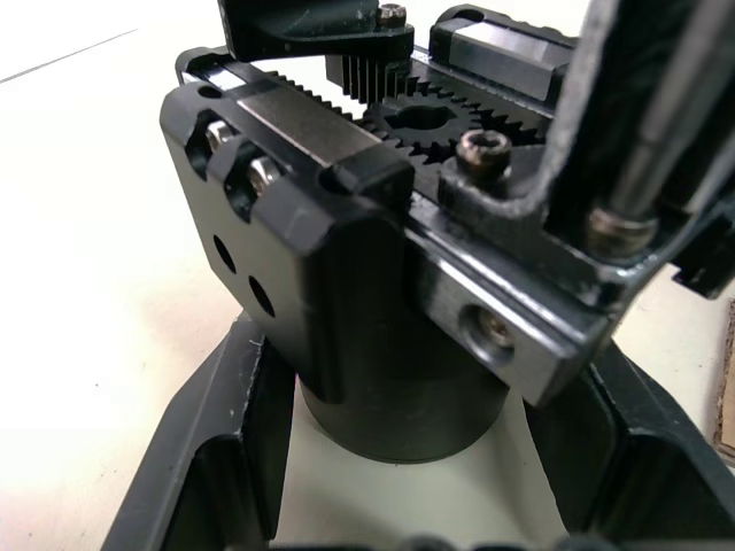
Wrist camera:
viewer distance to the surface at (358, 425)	8.4 centimeters
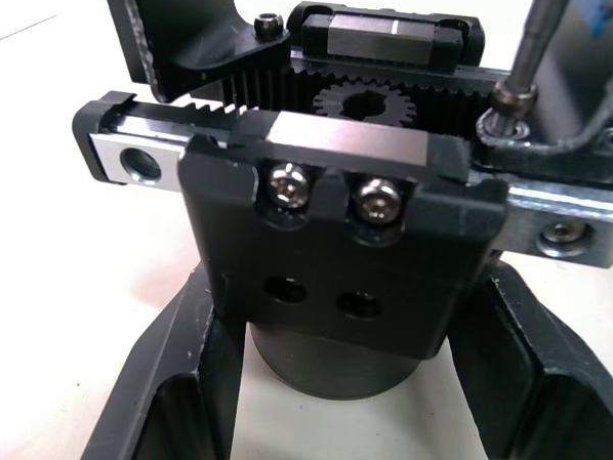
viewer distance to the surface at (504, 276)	7.1 centimeters
